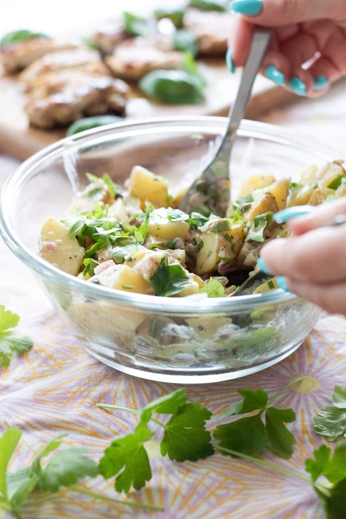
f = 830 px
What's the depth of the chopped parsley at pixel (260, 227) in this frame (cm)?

54.0

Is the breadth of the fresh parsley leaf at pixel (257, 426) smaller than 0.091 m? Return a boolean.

True

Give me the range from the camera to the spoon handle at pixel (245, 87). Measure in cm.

62.0

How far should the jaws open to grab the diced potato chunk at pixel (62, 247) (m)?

0.024

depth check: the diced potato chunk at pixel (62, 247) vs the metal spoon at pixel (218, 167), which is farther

metal spoon

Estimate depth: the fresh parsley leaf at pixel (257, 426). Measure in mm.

477

